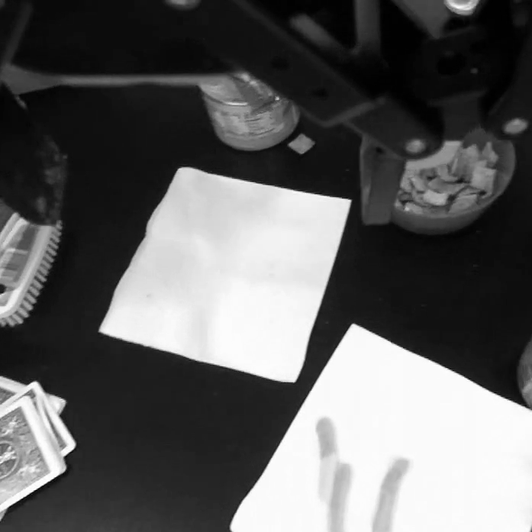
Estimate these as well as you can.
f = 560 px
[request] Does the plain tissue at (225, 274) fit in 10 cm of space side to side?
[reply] No
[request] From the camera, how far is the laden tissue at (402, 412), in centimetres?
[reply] 39.6 cm
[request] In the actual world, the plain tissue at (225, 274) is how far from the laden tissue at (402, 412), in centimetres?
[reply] 18.0 cm
